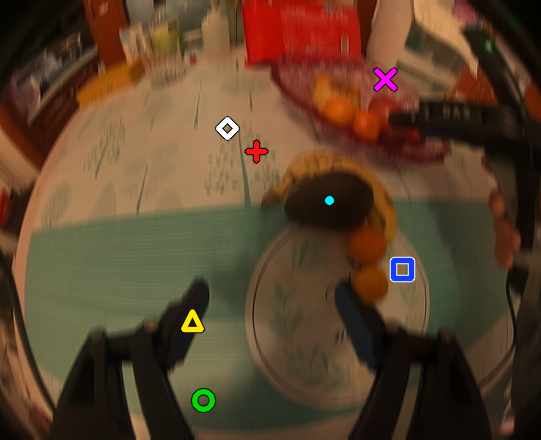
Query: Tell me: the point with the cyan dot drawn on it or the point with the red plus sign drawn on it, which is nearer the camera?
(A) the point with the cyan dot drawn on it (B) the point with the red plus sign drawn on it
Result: A
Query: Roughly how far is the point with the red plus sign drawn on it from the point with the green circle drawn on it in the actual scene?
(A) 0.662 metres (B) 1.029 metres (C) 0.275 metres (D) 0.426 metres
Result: C
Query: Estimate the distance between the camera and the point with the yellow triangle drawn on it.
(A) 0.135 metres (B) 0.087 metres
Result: B
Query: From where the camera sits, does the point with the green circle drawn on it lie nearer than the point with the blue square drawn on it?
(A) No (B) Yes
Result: B
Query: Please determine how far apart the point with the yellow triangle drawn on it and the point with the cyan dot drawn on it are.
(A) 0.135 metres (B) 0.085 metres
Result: A
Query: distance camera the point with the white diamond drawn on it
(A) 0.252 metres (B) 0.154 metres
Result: A
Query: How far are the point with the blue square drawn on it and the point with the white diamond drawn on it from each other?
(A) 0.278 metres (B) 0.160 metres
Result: A
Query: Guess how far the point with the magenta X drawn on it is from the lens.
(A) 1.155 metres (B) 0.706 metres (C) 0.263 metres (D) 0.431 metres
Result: C
